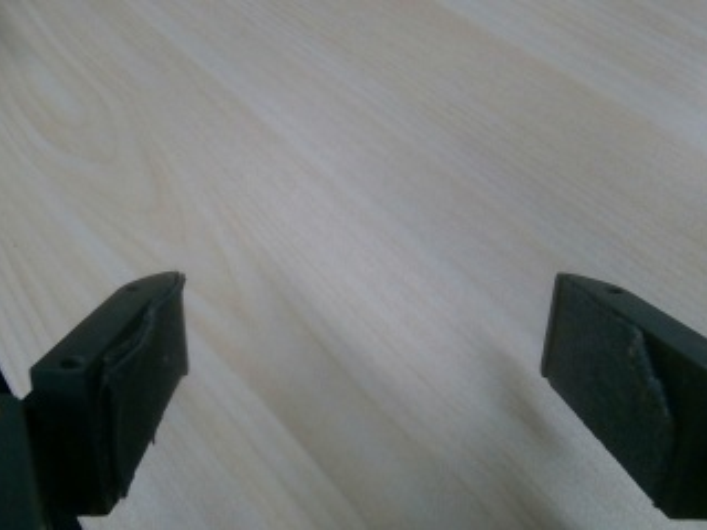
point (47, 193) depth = 6.1in
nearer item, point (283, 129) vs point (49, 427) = point (49, 427)
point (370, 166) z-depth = 5.9in
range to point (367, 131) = 6.1in
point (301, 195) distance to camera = 5.8in
